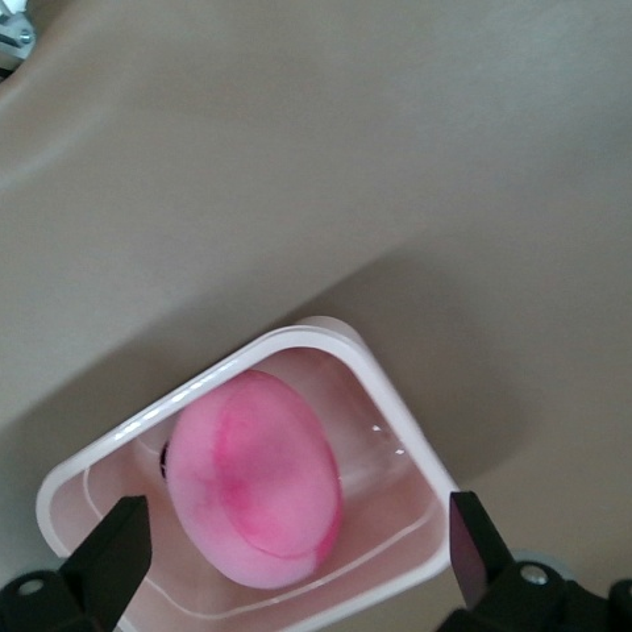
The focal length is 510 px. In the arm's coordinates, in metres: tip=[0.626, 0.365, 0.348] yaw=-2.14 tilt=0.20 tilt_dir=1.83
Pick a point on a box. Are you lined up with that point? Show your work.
Box: pixel (377, 395)
Spot straight below the gripper: (368, 286)
Offset right in the picture ~ 0.016 m
Offset up in the picture ~ -0.049 m
Picture right, in the arm's axes = (cos(yaw), sin(yaw)) = (cos(-2.14), sin(-2.14)) = (-0.539, -0.842)
Picture up, in the arm's axes = (-sin(yaw), cos(yaw)) = (0.842, -0.539)
Move = offset right * picture right + offset up * picture up = 0.016 * (-0.539, -0.842) + (-0.049) * (0.842, -0.539) = (-0.050, 0.013) m
New position = tip + move = (0.626, 0.365) + (-0.050, 0.013) = (0.576, 0.378) m
Distance to move = sqrt((-0.050)**2 + 0.013**2) = 0.052 m
Lined up (within 0.02 m)? 0.052 >= 0.02, so no
